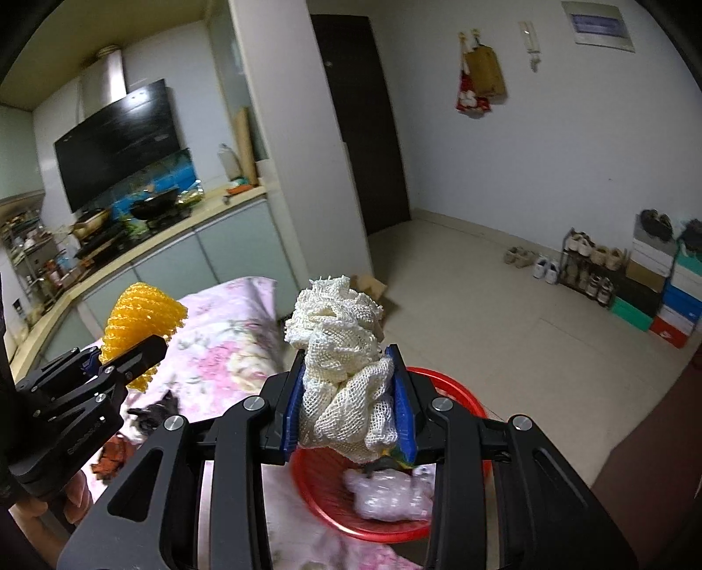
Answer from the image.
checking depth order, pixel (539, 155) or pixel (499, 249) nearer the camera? pixel (539, 155)
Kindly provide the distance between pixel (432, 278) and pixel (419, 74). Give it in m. 1.57
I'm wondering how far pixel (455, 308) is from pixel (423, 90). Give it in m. 1.64
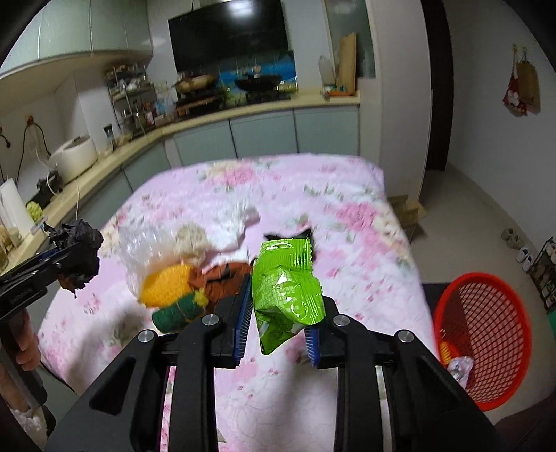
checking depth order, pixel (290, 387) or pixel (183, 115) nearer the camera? pixel (290, 387)
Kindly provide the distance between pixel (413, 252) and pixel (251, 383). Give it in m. 1.23
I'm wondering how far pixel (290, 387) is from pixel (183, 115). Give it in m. 1.78
